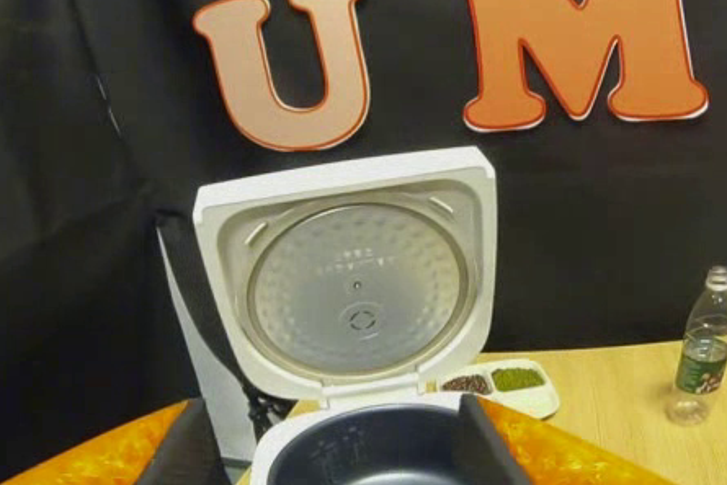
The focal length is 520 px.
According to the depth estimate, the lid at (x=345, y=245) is 40.9 cm from the camera.
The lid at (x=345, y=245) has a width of 23.3 cm.
